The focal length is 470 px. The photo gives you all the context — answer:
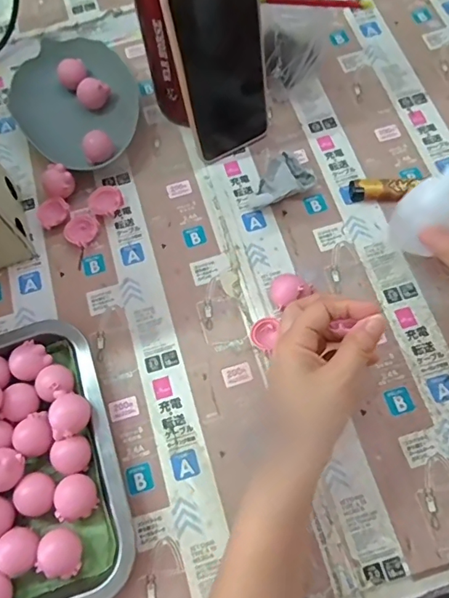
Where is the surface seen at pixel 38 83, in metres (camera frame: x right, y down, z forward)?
(-0.191, -0.221, 0.480)

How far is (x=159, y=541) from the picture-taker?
0.34 m

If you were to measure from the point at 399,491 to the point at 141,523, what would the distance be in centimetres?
19.2

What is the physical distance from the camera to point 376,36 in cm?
51.1

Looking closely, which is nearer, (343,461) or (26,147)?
(343,461)

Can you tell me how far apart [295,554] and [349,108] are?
40.7 centimetres

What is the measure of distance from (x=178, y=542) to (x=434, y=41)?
1.799ft

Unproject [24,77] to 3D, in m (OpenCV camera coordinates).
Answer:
(-0.205, -0.228, 0.481)

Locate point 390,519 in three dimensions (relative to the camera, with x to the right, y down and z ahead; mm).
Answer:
(121, 160, 343)

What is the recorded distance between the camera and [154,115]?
48.9cm

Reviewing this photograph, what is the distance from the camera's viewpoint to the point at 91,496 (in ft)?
1.13

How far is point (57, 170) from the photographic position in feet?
1.43

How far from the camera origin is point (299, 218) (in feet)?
1.44

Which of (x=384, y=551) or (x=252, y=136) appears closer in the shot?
(x=384, y=551)

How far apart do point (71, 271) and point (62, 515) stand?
0.20m

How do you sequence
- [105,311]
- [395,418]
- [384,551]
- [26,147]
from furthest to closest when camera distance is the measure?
[26,147], [105,311], [395,418], [384,551]

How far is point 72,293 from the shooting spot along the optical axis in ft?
1.38

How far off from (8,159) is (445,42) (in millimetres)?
474

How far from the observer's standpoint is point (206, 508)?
13.78 inches

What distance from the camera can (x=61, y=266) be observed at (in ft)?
1.41

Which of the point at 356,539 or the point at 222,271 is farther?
the point at 222,271

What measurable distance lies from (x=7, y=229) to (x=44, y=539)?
23.9 centimetres

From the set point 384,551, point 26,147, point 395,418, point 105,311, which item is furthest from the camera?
point 26,147
